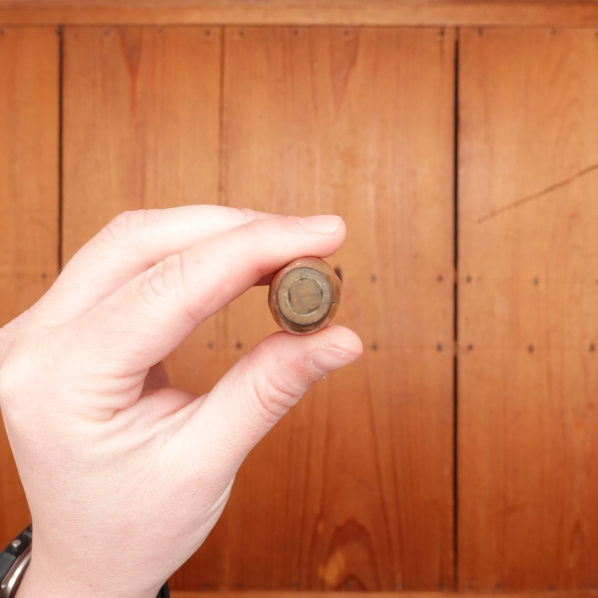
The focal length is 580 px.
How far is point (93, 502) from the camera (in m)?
0.17
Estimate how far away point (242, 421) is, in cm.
17.8
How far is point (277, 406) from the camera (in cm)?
18.1
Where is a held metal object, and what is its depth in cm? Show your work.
Position in the image: (304, 295)
Edge pixels: (286, 330), (323, 260)
Size in the image = √((323 − 286)² + (330 − 260)²) = 79 px
Real size ≈ 2.3 cm
Depth = focal length × real size ÷ size in the image = 580 × 2.3 ÷ 79 = 16.9 cm
